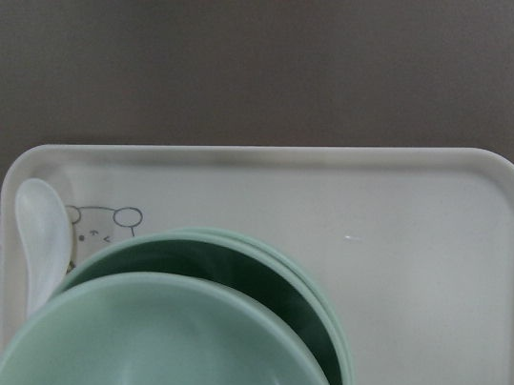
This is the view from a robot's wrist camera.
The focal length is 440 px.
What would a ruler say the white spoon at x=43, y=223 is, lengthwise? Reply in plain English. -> At full length, the white spoon at x=43, y=223 measures close to 6.7cm.
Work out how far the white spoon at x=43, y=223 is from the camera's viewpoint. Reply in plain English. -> The white spoon at x=43, y=223 is at a depth of 26.1cm.
